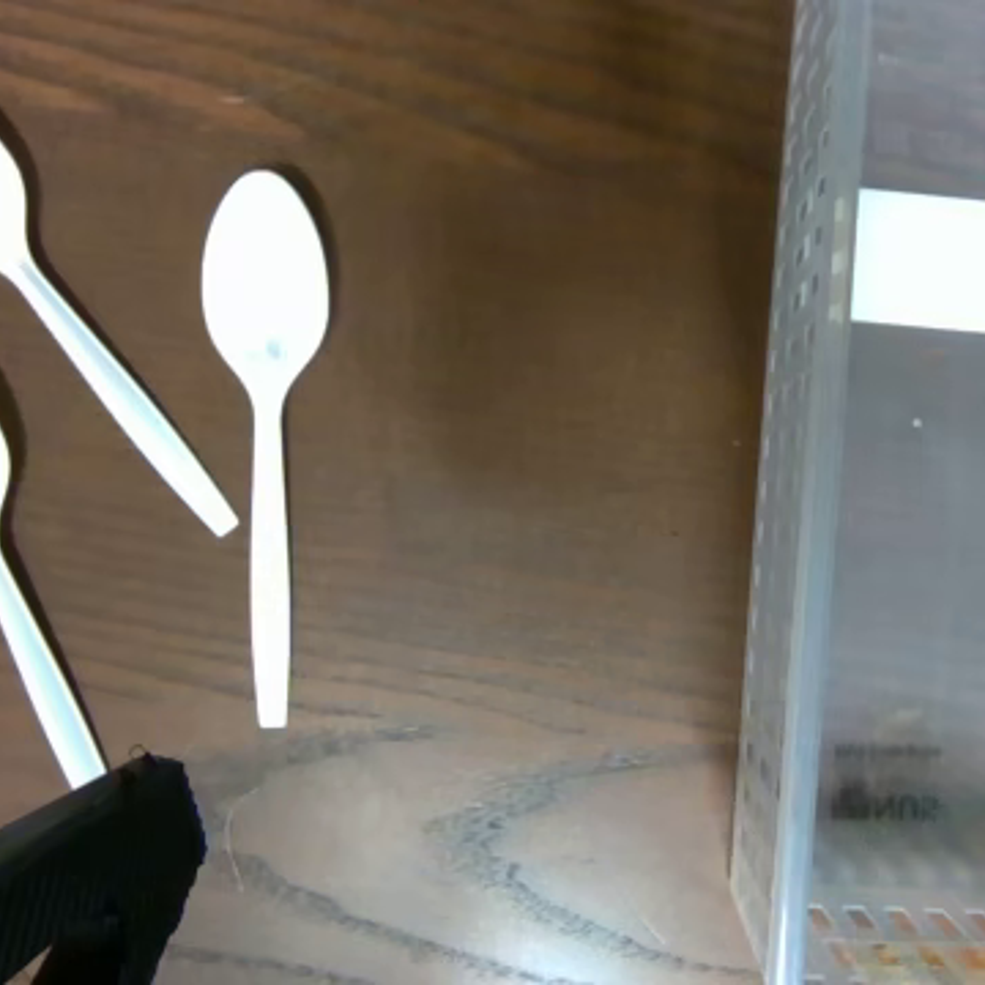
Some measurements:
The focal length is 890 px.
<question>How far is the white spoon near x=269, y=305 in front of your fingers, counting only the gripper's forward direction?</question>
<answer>Around 203 mm to go.</answer>
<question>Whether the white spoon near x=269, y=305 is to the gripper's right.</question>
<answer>No.</answer>
